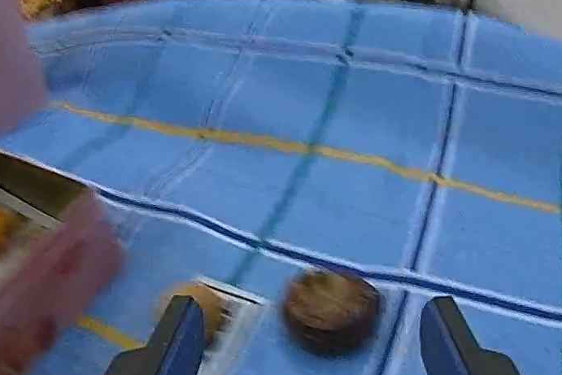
| true width of the dark brown round fruit | 4.0 centimetres |
